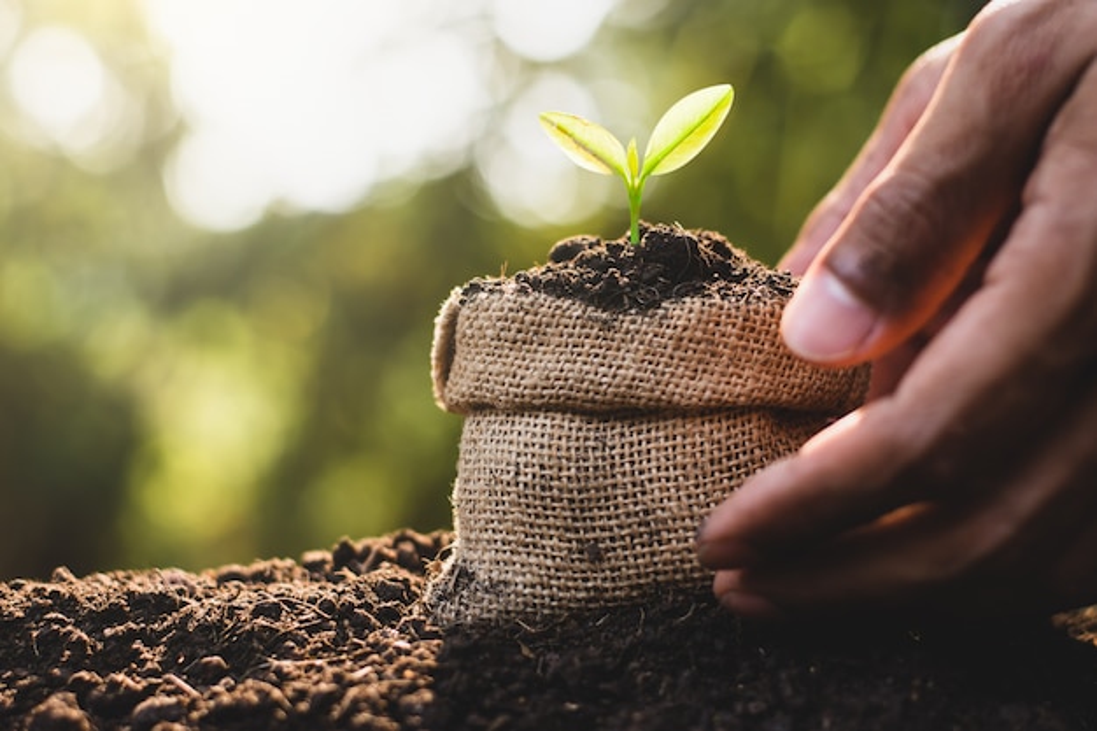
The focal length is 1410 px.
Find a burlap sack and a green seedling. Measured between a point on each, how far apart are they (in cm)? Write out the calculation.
Burlap sack: pixel (605, 440), depth ≈ 31.1 cm
Green seedling: pixel (659, 148), depth ≈ 33.0 cm
Gap across the image ≈ 6.9 cm
Depth gap = 33.0 - 31.1 = 1.9 cm
Straight-line distance = sqrt(gap across the image^2 + depth gap^2) = sqrt(6.9^2 + 1.9^2) = 7.2 cm
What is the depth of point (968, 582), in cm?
27.3
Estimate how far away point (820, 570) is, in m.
0.277
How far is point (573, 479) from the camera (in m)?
0.309
